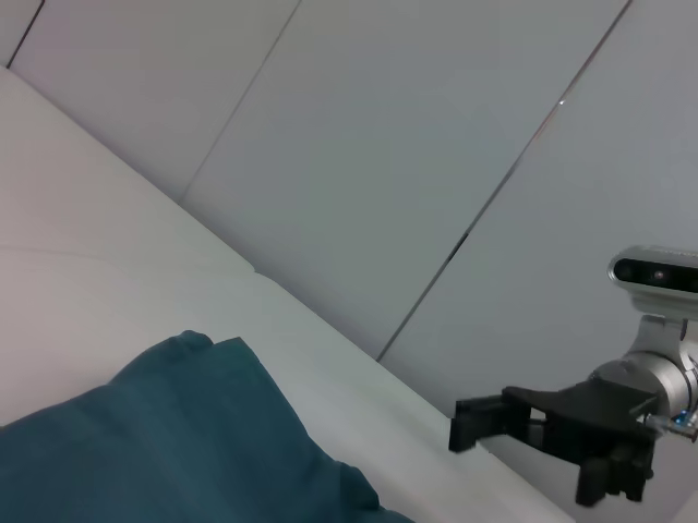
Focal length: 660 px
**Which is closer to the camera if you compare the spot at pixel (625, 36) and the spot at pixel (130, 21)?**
the spot at pixel (625, 36)

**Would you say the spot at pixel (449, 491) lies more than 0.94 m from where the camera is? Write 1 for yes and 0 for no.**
0

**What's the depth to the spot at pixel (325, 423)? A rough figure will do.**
about 0.58 m

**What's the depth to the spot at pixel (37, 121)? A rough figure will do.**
about 0.93 m

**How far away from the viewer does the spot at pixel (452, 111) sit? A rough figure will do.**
about 0.85 m

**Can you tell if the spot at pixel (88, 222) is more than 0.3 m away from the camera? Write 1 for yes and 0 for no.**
1

